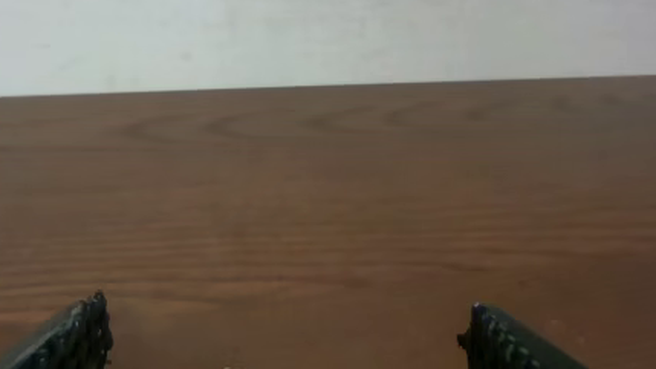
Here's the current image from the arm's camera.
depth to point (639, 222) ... 449 mm
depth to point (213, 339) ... 300 mm
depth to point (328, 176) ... 461 mm
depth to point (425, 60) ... 673 mm
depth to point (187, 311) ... 314 mm
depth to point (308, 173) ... 463 mm
